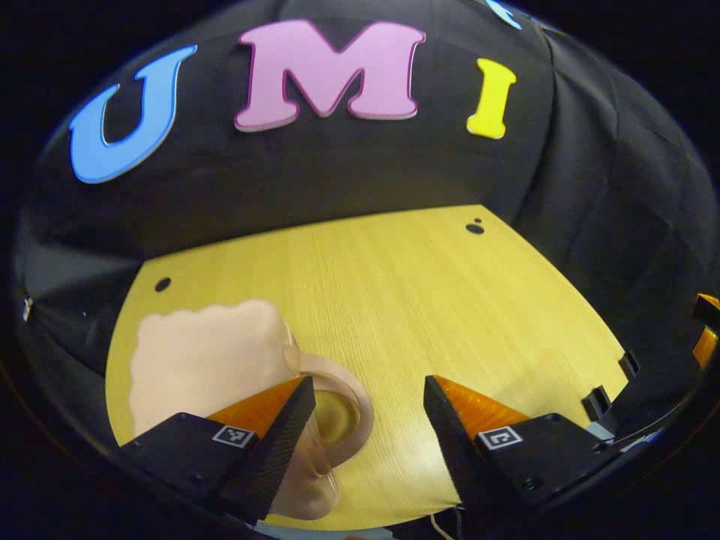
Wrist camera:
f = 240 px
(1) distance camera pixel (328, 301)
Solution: 428 millimeters
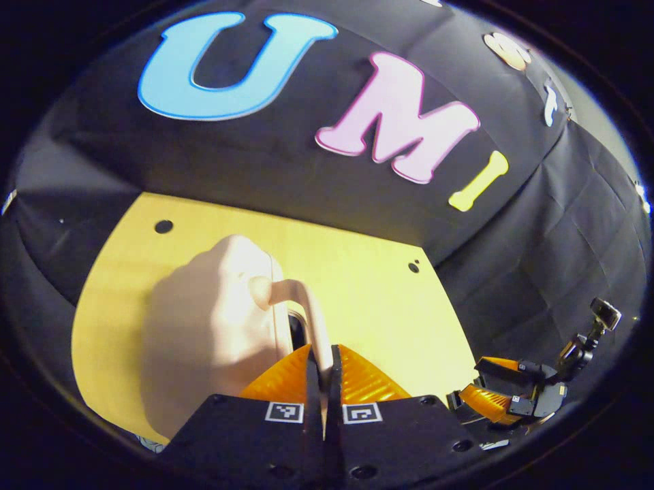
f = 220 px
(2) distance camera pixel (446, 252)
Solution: 914 millimeters
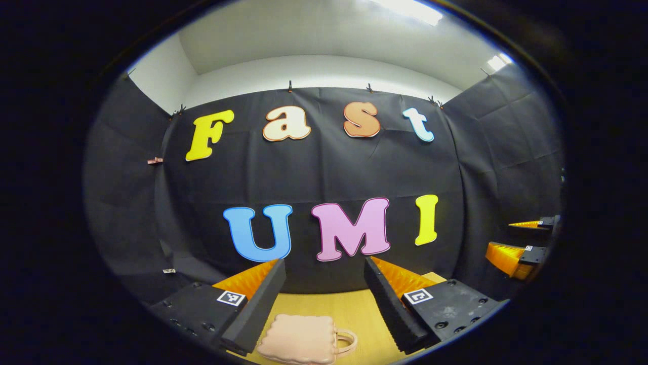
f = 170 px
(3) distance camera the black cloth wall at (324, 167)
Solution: 727 millimeters
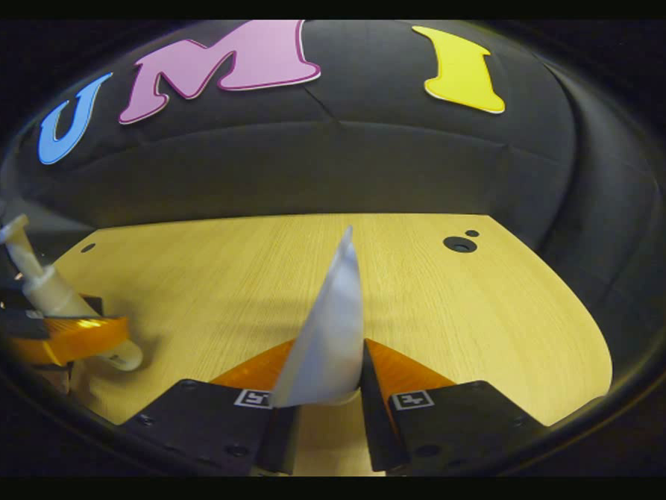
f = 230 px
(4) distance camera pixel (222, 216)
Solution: 453 millimeters
